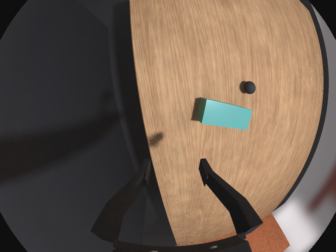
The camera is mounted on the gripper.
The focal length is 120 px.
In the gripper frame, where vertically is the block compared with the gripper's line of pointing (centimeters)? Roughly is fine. Roughly 4 centimeters up.
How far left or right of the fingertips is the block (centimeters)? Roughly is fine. Close to 10 centimeters to the right.
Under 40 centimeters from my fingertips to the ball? yes
